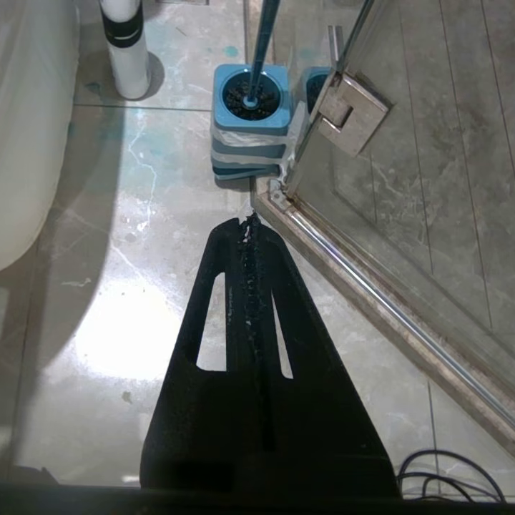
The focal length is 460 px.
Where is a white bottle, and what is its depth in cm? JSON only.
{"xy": [128, 56], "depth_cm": 68.1}
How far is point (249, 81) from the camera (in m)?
0.580
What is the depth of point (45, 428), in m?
0.624
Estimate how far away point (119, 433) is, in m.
0.622
